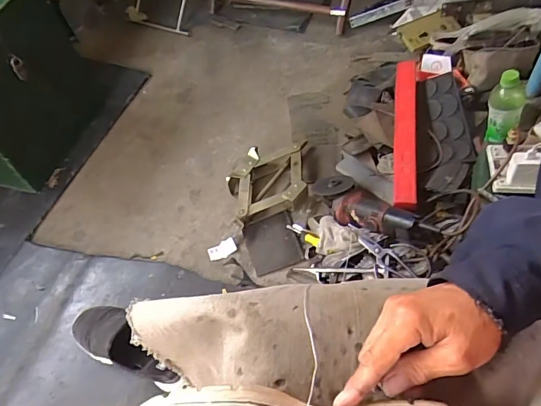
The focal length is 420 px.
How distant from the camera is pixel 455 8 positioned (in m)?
0.965

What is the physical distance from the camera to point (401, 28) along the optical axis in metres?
1.010

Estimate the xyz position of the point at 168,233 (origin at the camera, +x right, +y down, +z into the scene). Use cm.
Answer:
(-23.5, 7.0, 97.4)

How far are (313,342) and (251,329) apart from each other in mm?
58

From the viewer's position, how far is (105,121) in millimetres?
1151

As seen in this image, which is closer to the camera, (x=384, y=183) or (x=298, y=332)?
(x=298, y=332)

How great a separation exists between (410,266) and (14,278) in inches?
32.37

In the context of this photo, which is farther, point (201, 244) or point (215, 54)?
point (215, 54)

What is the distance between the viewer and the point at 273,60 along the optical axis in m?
1.159

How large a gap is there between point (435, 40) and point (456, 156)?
29.8cm

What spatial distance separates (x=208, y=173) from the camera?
3.441ft

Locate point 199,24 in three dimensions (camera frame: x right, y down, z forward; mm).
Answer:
(-209, -521, 1241)

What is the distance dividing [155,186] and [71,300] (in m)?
0.329

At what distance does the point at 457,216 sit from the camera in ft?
2.595

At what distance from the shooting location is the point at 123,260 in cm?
93.4

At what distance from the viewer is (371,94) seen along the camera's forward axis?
99.4cm

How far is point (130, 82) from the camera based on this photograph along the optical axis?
120.5cm

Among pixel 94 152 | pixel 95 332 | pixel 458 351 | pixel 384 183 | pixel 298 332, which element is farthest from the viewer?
pixel 94 152

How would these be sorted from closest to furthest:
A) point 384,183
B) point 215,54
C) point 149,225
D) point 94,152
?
point 384,183
point 149,225
point 94,152
point 215,54

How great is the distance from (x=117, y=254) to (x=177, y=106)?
452 millimetres

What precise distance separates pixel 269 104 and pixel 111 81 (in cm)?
44.0

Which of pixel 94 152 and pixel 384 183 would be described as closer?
pixel 384 183

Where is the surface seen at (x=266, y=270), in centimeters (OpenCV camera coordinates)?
(-0.9, 14.1, 89.1)
